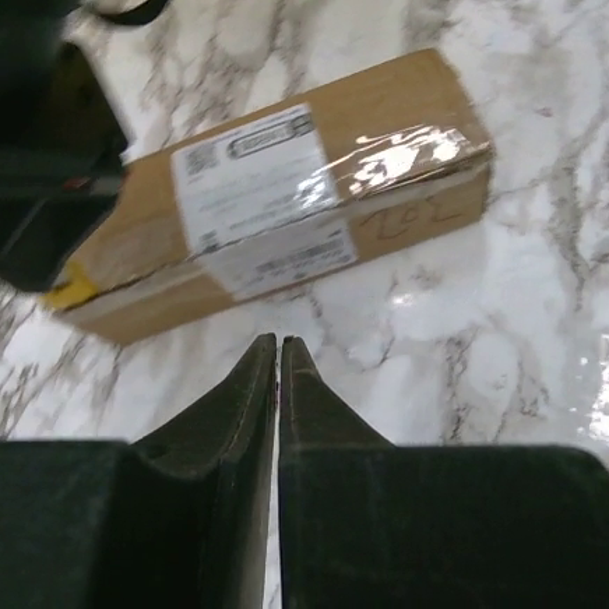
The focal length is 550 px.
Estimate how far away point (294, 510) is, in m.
0.032
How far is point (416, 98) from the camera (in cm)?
26.6
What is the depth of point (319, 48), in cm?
39.0
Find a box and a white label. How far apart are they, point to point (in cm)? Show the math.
Box: pixel (369, 165), depth ≈ 25.9 cm
White label: pixel (253, 179), depth ≈ 26.9 cm
Difference in the image plane ≈ 5.6 cm
Depth difference = 26.9 - 25.9 = 1.0 cm
Distance = sqrt(difference in the image plane^2 + depth difference^2) = sqrt(5.6^2 + 1.0^2) = 5.7 cm
